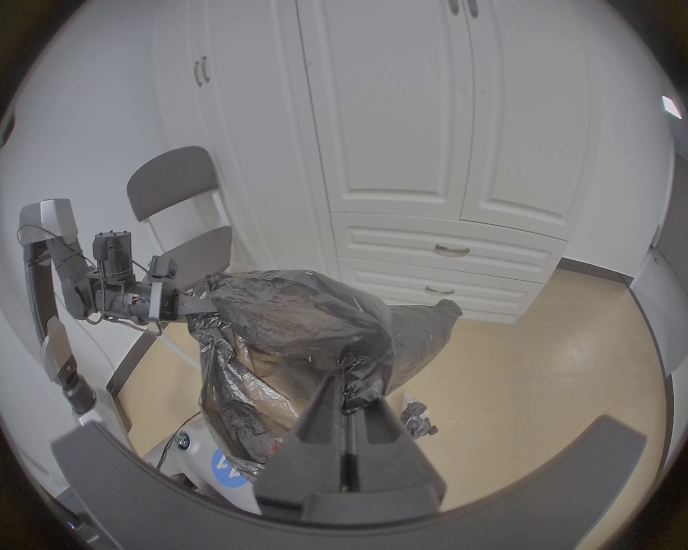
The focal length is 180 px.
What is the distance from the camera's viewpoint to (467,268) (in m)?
0.551

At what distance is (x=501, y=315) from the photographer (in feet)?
2.039

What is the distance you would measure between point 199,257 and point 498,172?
2.945ft

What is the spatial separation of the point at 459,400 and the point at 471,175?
680 millimetres

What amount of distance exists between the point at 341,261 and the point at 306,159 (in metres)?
0.384

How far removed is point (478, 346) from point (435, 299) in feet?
0.876

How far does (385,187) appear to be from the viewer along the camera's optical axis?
48.1 cm

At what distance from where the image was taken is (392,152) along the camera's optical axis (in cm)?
41.2

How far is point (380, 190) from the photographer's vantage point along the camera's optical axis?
493 mm

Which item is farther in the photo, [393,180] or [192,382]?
[192,382]

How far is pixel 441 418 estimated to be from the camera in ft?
1.482

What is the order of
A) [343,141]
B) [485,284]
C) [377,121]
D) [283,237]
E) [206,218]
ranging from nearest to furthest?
[377,121] < [343,141] < [485,284] < [283,237] < [206,218]

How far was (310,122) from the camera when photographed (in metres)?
0.412

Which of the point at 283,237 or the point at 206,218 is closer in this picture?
the point at 283,237

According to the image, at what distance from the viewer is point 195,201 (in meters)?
0.760

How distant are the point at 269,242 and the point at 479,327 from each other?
39.00 inches

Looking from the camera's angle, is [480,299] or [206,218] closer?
[480,299]

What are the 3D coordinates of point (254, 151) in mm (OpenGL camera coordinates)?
(-298, 416, -510)

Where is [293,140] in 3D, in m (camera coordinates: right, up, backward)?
(-0.148, 0.397, -0.458)

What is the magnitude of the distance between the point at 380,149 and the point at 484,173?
0.276 m

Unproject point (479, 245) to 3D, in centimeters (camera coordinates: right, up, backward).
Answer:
(41.7, 9.1, -48.5)

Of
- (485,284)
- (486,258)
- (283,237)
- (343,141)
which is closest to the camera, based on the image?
(343,141)

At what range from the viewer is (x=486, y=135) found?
0.987 feet
